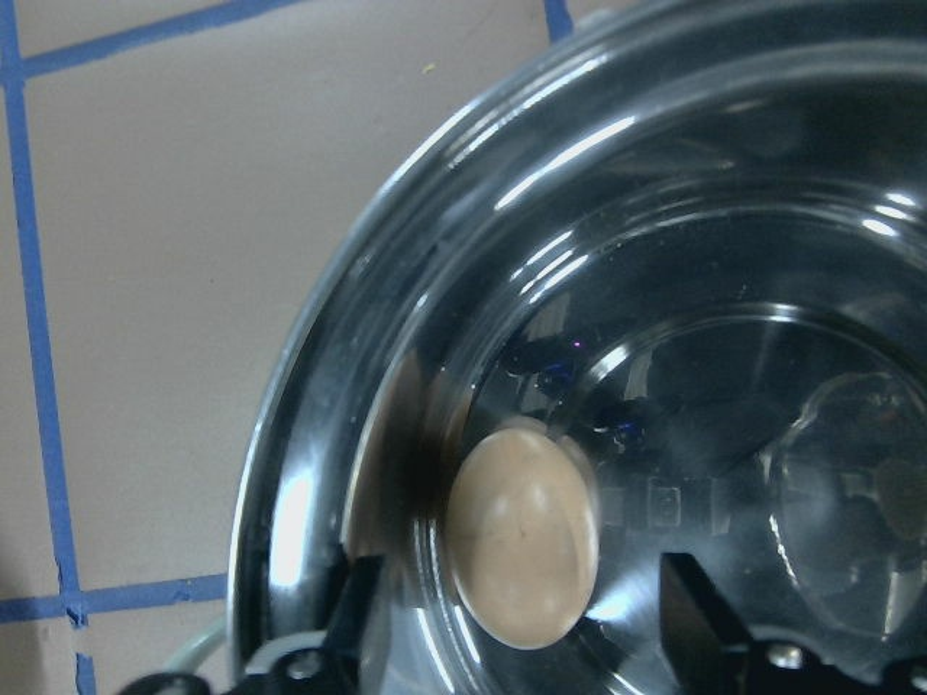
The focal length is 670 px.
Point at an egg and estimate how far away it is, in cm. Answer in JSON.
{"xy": [519, 521], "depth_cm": 18.3}
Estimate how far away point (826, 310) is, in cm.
20.9
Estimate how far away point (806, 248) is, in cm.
19.9
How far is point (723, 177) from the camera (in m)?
0.178
